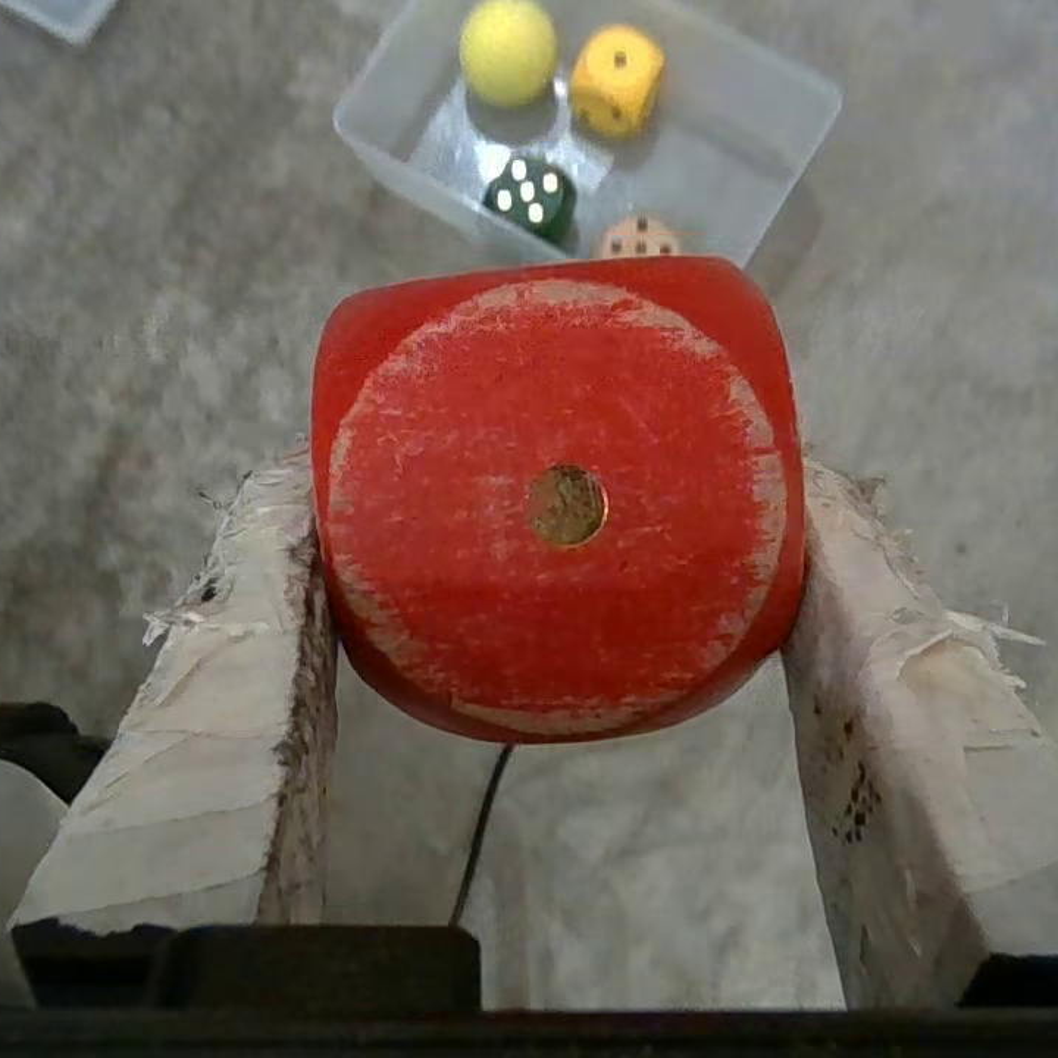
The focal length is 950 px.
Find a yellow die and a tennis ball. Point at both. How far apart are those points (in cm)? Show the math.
Yellow die: pixel (616, 80), depth ≈ 59.6 cm
Tennis ball: pixel (509, 49), depth ≈ 60.2 cm
Offset in the image plane ≈ 7.2 cm
Depth offset = 60.2 − 59.6 = 0.6 cm
Total distance = √(offset in the image plane² + depth offset²) = √(7.2² + 0.6²) = 7.2 cm
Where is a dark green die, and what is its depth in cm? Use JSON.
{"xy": [531, 196], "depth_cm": 59.3}
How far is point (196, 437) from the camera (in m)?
0.65
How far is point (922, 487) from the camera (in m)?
0.61
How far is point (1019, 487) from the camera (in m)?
0.61
